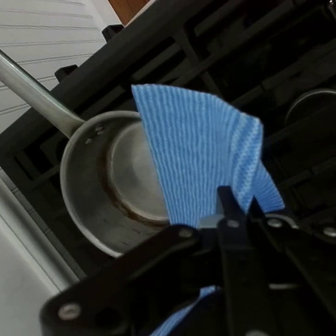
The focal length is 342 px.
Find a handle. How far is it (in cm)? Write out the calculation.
Position in the image: (11, 75)
Opposite edges: (2, 82), (17, 63)
Size in the image = √((17 - 2)² + (82 - 63)²) = 24 px
Real size ≈ 2.3 cm
Depth = focal length · real size / size in the image = 342 · 2.3 / 24 = 32.8 cm
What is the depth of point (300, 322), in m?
0.083
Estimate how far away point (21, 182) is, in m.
0.468
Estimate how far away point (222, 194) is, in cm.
15.8
